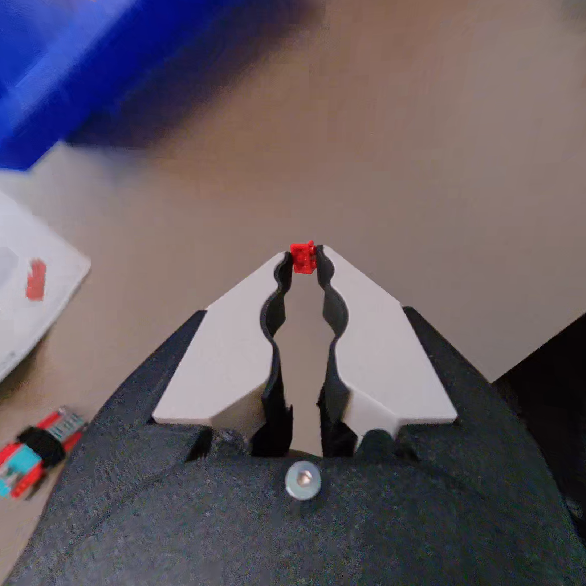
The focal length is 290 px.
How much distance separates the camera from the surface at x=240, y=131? The camera is 180 mm from the surface at x=240, y=131.
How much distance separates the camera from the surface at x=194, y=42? The camera is 169 mm from the surface at x=194, y=42.
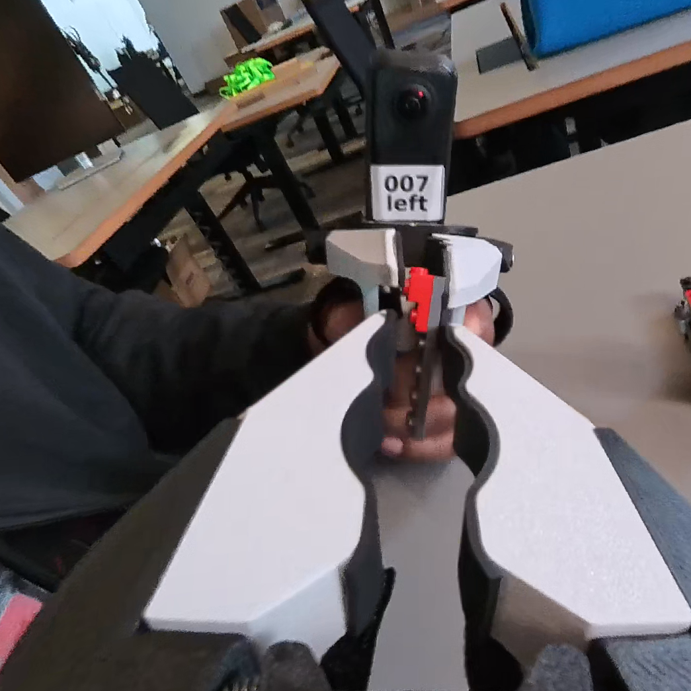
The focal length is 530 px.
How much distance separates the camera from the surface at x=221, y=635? The camera is 64 mm from the surface at x=221, y=635.
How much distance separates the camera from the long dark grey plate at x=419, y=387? The camera is 156 mm from the long dark grey plate at x=419, y=387.
